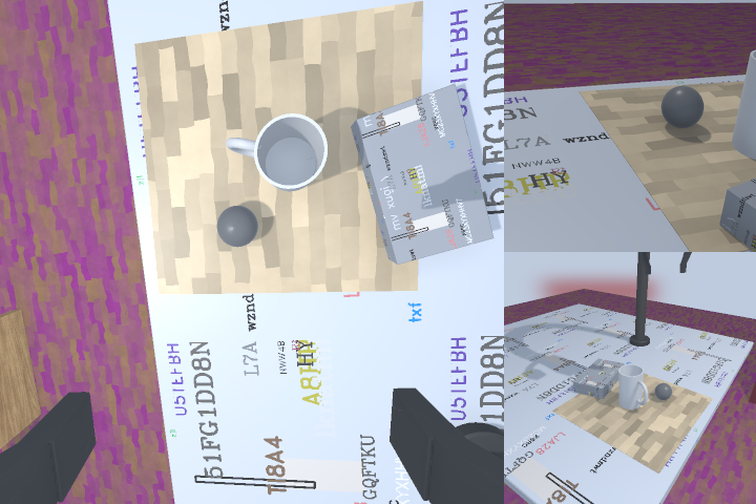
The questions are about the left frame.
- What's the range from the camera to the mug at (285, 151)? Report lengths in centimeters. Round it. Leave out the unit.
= 40
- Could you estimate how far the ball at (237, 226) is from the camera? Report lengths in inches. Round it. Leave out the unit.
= 15
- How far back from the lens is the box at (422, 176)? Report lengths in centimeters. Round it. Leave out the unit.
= 36
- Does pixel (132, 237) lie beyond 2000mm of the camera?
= no
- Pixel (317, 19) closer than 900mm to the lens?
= yes
